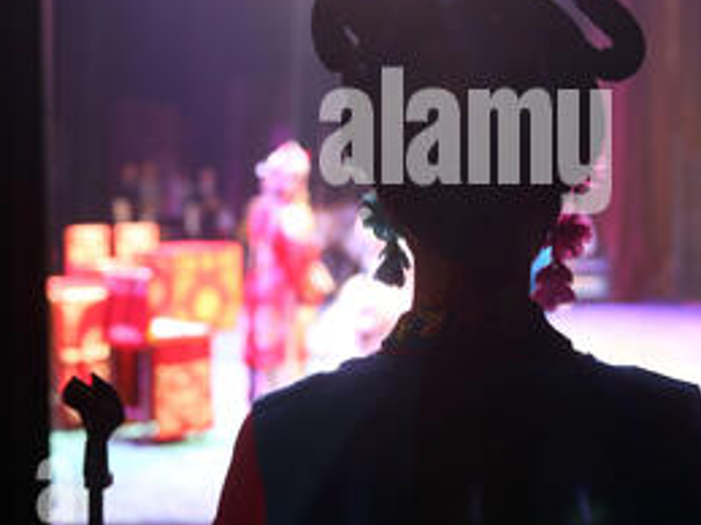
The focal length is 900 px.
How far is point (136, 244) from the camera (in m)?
5.79
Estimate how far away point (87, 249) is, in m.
5.40
